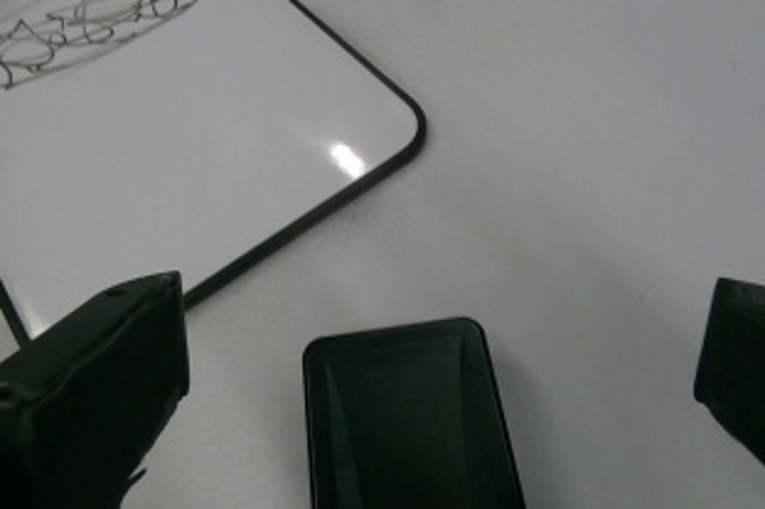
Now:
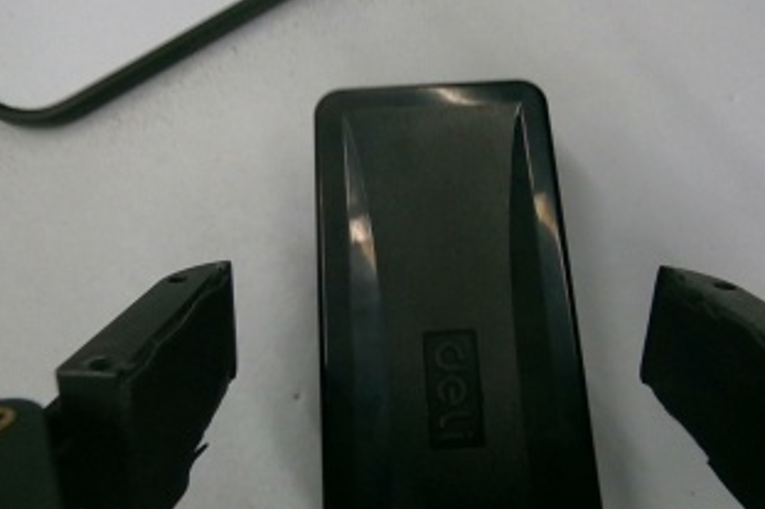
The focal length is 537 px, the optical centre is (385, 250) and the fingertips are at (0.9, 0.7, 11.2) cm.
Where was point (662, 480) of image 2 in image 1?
out of view
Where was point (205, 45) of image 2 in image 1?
[213, 292]
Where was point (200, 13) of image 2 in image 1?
[208, 271]
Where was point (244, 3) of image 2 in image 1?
[243, 259]
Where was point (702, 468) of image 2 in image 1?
out of view
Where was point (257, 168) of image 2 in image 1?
[258, 394]
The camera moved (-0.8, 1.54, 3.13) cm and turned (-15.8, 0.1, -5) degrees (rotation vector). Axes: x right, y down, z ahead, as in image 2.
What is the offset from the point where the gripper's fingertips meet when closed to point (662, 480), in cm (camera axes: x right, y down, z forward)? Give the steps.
Same point in image 1: out of view, so can't triangulate
Depth by eye ≈ 12.0 cm
Right of the camera = (x − centre x) × depth ÷ focal length = (662 − 385) × 12.0 ÷ 537 = 6.2 cm
Down from the camera = (y − centre y) × depth ÷ focal length = (480 − 250) × 12.0 ÷ 537 = 5.1 cm
From the fingertips = (right, down, depth) − fingertips = (6.2, 5.1, 12.0) − (0.9, 0.7, 11.2) = (5.3, 4.4, 0.8) cm
Between the fingers? no
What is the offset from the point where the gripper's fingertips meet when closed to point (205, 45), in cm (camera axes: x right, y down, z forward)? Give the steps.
Same point in image 1: (213, 292)
Lens distortion: small
With the camera's turn undone = (213, 292) rotated by (15.8, -0.1, 5) degrees = (212, 127)
Shift in y = 127 − 45 = 82 px
Pixels from centre = 127 − 250 = -123 px
Depth = (focal length × move down − pixels from centre × move ahead) ÷ shift = (537 × 1.54 − (-123) × 3.13) ÷ 82 = (826.98 − (-384.99)) ÷ 82 = 1211.97 ÷ 82 = 14.8 cm
Right of the camera = (x − centre x) × depth ÷ focal length = (205 − 385) × 14.8 ÷ 537 = -5.0 cm
Down from the camera = (y − centre y) × depth ÷ focal length = (45 − 250) × 14.8 ÷ 537 = -5.6 cm
From the fingertips = (right, down, depth) − fingertips = (-5.0, -5.6, 14.8) − (0.9, 0.7, 11.2) = (-5.9, -6.3, 3.6) cm
Between the fingers? no
